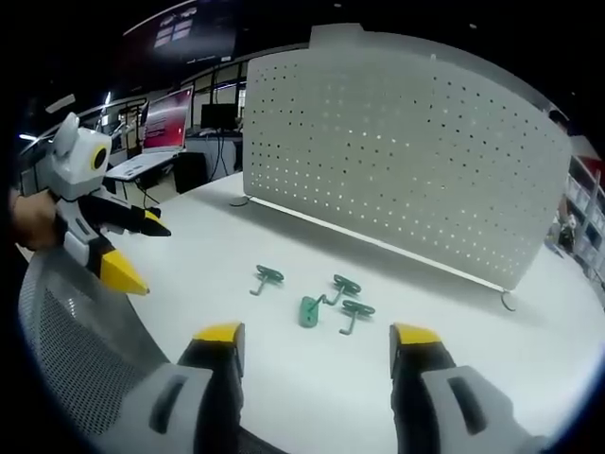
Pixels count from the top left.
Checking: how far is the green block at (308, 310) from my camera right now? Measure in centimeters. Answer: 24.0 cm
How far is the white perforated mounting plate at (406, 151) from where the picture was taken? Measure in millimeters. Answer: 287 mm
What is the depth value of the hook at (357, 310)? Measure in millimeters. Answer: 247 mm
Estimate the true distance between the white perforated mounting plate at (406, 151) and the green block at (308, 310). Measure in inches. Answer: 11.3 in
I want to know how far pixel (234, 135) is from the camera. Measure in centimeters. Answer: 209.1 cm
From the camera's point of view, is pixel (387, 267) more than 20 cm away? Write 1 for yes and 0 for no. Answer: 1
